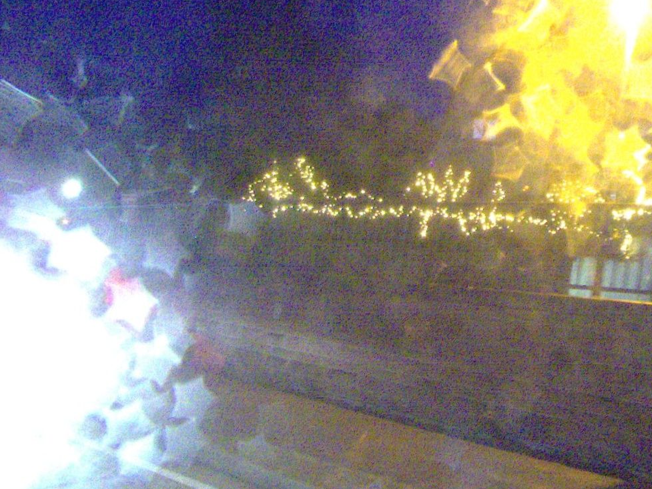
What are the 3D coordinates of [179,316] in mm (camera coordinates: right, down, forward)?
(-2355, 1155, 11289)

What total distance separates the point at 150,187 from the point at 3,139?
25.5 m

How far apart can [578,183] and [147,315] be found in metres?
12.7

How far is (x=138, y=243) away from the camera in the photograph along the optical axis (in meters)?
13.0

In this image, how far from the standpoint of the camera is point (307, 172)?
68.9ft

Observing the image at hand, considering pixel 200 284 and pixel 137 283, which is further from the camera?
pixel 137 283

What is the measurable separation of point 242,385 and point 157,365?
60.0 inches

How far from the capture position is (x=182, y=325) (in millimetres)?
11186

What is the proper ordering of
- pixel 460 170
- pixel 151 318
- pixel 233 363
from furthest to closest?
1. pixel 460 170
2. pixel 151 318
3. pixel 233 363

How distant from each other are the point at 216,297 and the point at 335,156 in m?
11.8

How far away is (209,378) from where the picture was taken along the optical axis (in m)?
9.88

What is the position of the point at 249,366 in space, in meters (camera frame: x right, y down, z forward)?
(-1.07, 1.69, 9.62)

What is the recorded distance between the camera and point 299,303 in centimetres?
928

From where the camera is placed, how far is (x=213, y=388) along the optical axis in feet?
33.2

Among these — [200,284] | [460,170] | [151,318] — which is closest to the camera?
[200,284]

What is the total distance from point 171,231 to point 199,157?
103 feet

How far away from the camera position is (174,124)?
42011mm

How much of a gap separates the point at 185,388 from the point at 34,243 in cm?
356

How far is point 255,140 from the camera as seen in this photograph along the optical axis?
38008 mm

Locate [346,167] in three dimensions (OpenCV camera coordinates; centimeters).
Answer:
(71, -237, 2159)

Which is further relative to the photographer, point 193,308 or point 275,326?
point 193,308

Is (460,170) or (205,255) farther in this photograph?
(460,170)

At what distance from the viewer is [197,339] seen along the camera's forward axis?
10.8 meters
